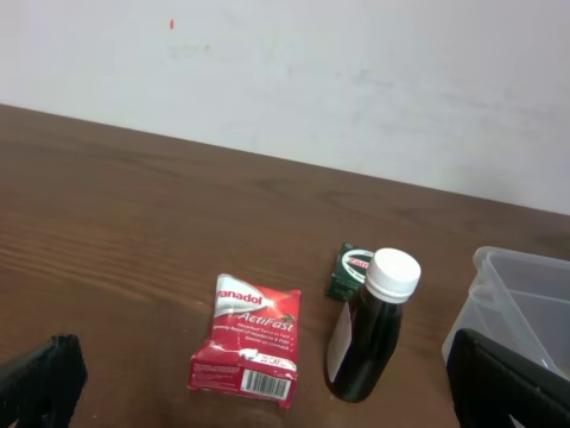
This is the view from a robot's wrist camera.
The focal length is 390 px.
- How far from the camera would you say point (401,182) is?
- 0.632 metres.
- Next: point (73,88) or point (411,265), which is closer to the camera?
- Point (411,265).
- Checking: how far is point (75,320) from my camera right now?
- 0.287 metres.
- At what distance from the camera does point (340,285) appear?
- 0.358 metres.
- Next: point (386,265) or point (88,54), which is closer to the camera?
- Point (386,265).
